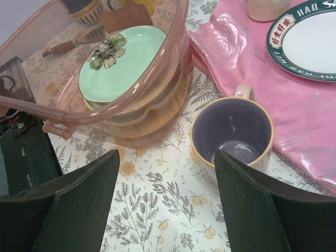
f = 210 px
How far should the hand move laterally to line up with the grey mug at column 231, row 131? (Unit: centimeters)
8.8cm to the right
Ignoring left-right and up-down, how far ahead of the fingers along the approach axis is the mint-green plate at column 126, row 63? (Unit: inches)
11.3in
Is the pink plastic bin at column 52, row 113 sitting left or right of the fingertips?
left
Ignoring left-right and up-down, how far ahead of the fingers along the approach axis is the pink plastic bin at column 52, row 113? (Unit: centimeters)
10.1cm
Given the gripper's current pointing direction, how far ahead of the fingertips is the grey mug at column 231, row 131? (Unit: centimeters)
9.9cm
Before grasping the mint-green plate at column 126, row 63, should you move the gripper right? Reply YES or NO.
NO
